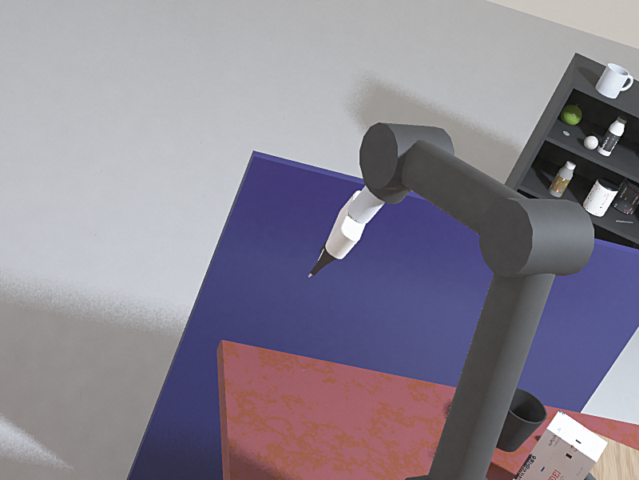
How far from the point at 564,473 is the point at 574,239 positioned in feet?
1.788

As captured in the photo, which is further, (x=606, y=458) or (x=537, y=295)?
(x=606, y=458)

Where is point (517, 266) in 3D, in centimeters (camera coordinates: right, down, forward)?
(25.8, 3.5, 144.6)

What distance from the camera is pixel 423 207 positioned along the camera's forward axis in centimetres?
212.3

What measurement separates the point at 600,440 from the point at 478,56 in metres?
3.886

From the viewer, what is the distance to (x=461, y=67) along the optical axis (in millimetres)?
5319

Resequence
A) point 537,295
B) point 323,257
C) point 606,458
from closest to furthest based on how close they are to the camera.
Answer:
point 537,295
point 323,257
point 606,458

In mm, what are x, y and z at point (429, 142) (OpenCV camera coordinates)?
(171, -151, 1730)

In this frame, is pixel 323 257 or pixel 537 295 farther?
pixel 323 257

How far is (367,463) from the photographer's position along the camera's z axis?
1856mm

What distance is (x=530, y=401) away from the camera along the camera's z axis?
2.026 meters

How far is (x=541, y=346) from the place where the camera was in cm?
237.3

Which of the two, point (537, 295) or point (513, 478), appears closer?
point (537, 295)

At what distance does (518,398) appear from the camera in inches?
79.94

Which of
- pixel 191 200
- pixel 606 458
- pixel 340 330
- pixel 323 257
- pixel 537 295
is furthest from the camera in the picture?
pixel 191 200

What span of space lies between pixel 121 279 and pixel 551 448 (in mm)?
1615

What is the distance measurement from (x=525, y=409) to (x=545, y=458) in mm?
190

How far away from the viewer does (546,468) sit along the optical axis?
185.6 cm

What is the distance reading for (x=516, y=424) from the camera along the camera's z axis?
1.962 metres

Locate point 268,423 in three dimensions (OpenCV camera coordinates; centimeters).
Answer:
(-8.4, 30.5, 184.8)

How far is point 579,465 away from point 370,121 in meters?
2.820

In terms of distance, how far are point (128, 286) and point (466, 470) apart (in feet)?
5.632

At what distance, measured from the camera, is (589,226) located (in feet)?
4.864
